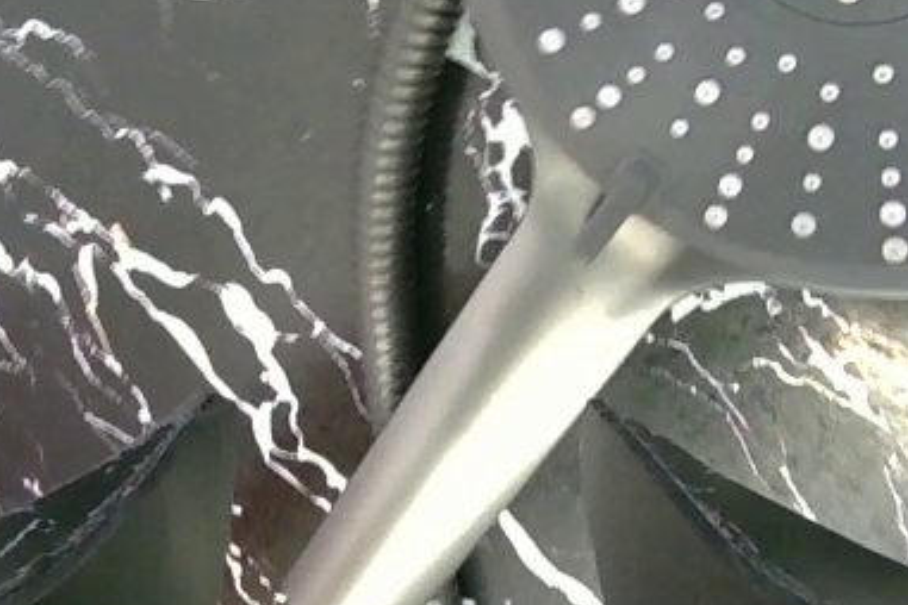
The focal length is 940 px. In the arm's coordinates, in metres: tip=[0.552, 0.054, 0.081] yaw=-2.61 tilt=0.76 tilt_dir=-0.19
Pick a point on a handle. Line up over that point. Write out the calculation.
Handle: at (587, 272)
Going straight down, the gripper lands at: (502, 351)
Error right in the picture ≈ 0.015 m
Error up in the picture ≈ 0.018 m
Picture right, in the arm's axes = (cos(yaw), sin(yaw)) = (cos(-2.61), sin(-2.61)) = (-0.862, -0.507)
Picture up, in the arm's axes = (-sin(yaw), cos(yaw)) = (0.507, -0.862)
Move = error right * picture right + error up * picture up = 0.015 * (-0.862, -0.507) + 0.018 * (0.507, -0.862) = (-0.004, -0.023) m
Target = tip + move = (0.552, 0.054) + (-0.004, -0.023) = (0.548, 0.031) m
Distance to move = sqrt((-0.004)^2 + (-0.023)^2) = 0.023 m
Lined up before the move (within 0.02 m)? 0.023 >= 0.02, so no
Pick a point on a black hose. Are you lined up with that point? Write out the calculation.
Black hose: at (408, 77)
Going straight down, the gripper lands at: (502, 351)
Error right in the picture ≈ -0.032 m
Error up in the picture ≈ 0.044 m
Picture right, in the arm's axes = (cos(yaw), sin(yaw)) = (cos(-2.61), sin(-2.61)) = (-0.862, -0.507)
Picture up, in the arm's axes = (-sin(yaw), cos(yaw)) = (0.507, -0.862)
Move = error right * picture right + error up * picture up = -0.032 * (-0.862, -0.507) + 0.044 * (0.507, -0.862) = (0.050, -0.022) m
Target = tip + move = (0.552, 0.054) + (0.050, -0.022) = (0.602, 0.032) m
Distance to move = sqrt(0.050^2 + (-0.022)^2) = 0.055 m
Lined up (within 0.02 m)? 0.055 >= 0.02, so no
